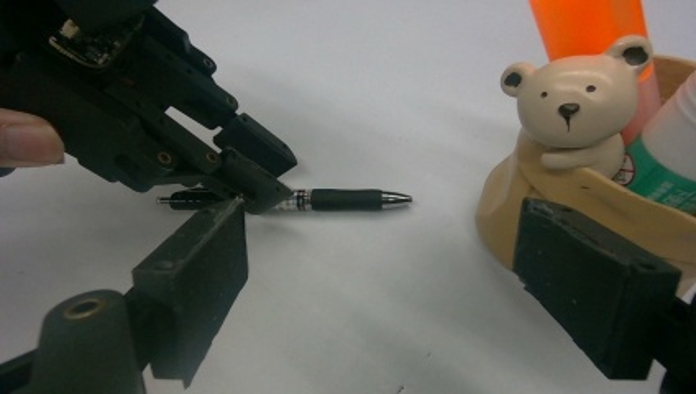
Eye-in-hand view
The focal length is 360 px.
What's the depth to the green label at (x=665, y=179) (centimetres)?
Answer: 9.4
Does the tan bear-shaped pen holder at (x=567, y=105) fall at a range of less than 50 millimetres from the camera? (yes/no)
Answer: no
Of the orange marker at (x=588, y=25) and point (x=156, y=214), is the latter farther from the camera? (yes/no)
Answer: yes
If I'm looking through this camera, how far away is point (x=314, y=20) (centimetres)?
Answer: 31.3
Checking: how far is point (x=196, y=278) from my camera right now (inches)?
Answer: 2.8
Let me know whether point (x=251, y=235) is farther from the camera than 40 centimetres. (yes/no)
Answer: no
